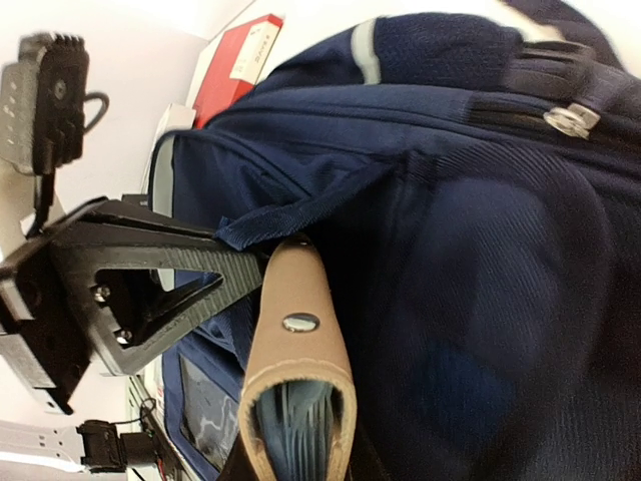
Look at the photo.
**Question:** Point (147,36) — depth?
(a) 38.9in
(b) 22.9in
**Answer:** b

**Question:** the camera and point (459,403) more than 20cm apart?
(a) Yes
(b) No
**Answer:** b

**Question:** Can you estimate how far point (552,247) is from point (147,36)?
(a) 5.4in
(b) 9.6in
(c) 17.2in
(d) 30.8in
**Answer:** d

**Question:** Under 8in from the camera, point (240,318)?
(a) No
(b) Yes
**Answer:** b

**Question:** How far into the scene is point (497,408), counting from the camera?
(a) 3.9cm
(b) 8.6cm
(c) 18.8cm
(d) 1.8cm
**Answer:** b

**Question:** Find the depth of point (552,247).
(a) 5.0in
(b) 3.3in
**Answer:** b

